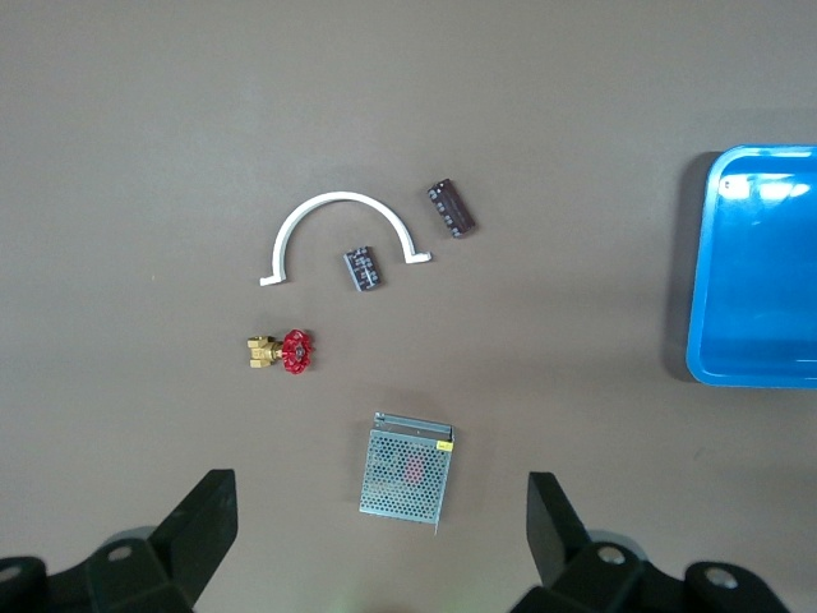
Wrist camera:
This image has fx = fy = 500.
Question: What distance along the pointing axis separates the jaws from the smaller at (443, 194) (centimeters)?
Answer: 39.8cm

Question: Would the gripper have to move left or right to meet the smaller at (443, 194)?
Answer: Right

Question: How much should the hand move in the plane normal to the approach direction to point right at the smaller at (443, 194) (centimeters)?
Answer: Right 4.4cm, then up 15.7cm

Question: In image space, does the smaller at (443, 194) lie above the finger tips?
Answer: Yes

